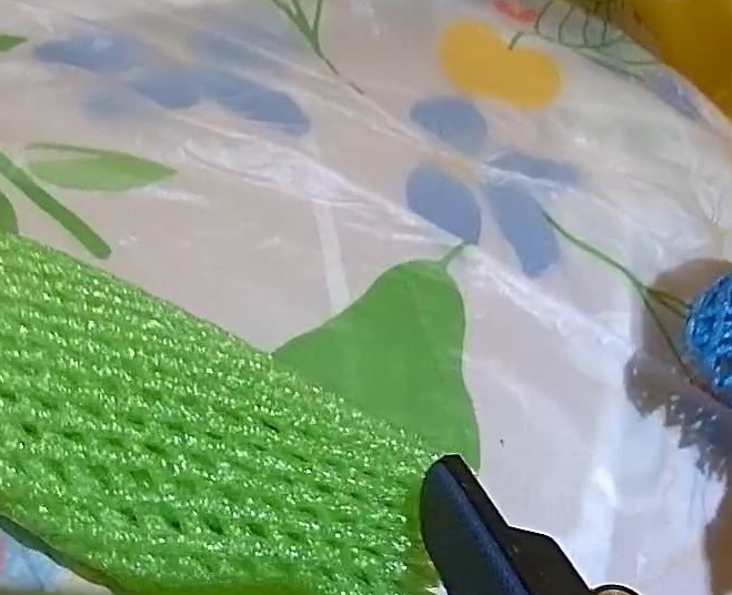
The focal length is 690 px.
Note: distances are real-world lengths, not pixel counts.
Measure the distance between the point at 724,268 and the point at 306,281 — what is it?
19.9 centimetres

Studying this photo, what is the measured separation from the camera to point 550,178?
0.878 feet

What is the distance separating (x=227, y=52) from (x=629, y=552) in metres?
0.221

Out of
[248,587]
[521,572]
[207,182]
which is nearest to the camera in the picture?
[521,572]

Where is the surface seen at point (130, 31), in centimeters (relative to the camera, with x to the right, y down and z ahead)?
(-8.6, -10.3, 23.2)

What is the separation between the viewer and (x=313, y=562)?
117 millimetres

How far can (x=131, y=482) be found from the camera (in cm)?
11.2

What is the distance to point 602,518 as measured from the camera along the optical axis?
0.167 meters

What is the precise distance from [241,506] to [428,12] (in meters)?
0.270

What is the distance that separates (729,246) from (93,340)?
27.9 centimetres

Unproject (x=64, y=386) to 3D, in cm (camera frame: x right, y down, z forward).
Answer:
(-5.5, 1.7, 11.6)

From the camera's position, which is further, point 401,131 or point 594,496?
point 401,131

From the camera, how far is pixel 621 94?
1.077ft

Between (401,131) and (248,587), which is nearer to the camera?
(248,587)

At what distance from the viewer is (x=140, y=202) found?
0.183 metres

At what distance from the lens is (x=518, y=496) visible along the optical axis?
162 millimetres

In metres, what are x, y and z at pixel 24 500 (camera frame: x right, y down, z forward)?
(-0.059, 0.037, 0.106)

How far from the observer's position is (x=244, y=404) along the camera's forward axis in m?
0.129

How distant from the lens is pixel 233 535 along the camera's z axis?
0.114 meters

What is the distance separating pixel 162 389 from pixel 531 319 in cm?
12.4

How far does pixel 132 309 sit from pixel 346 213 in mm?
92

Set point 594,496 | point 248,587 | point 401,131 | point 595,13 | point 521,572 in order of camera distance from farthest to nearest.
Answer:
point 595,13 → point 401,131 → point 594,496 → point 248,587 → point 521,572

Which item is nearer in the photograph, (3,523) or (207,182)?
(3,523)
